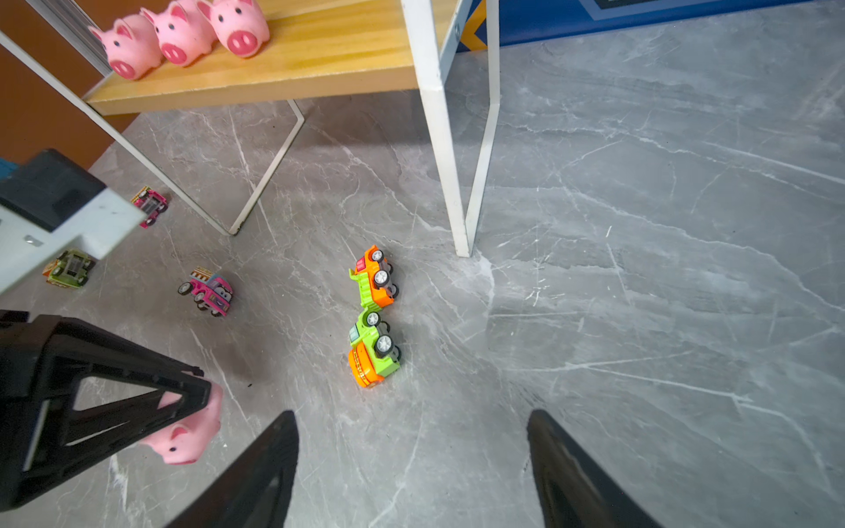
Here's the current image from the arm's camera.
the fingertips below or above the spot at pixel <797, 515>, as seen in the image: above
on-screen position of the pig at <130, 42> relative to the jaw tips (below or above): above
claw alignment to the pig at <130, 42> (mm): left: 196, up: 119
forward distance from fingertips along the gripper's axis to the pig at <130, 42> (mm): 191
